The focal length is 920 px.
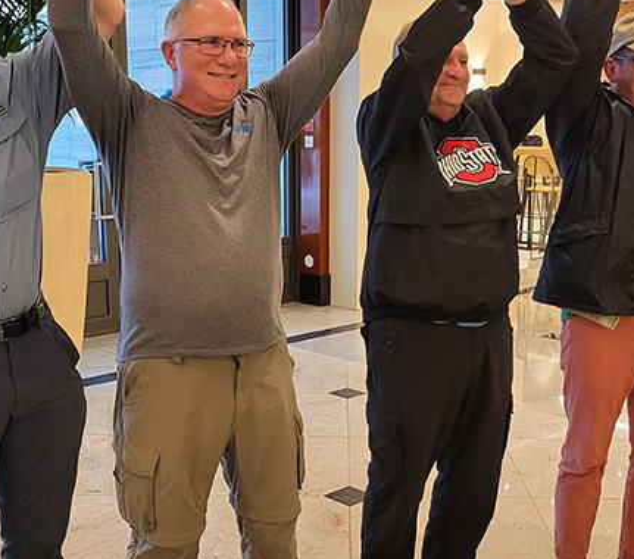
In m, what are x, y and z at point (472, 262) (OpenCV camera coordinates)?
(0.36, -0.04, 2.18)

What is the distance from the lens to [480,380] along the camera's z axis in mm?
2270

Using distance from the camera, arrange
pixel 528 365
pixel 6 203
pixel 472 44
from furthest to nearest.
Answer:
pixel 472 44 → pixel 528 365 → pixel 6 203

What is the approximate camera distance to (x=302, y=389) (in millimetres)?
5055

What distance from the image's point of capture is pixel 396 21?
702cm

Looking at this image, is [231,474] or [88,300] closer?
[231,474]

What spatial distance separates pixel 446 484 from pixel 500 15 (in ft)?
43.7

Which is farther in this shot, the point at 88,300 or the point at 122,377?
the point at 88,300

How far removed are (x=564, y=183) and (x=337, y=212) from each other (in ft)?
15.3

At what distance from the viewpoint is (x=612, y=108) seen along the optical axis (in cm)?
252

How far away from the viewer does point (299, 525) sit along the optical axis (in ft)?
10.7

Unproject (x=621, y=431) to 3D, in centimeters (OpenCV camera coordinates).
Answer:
(140, 70, 433)

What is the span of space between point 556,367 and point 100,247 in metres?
3.16

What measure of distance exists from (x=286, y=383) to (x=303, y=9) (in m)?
5.50

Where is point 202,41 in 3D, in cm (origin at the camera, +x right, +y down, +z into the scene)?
(-24, -50, 191)

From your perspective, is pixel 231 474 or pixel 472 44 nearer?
pixel 231 474

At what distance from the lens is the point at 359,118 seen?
7.62 ft

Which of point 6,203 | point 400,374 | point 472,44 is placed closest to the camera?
point 6,203

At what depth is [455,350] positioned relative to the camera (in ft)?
7.26

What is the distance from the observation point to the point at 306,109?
2.16m

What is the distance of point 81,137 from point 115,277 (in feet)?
3.37

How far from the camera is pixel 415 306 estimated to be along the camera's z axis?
86.3 inches

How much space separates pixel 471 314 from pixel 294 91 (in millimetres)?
667
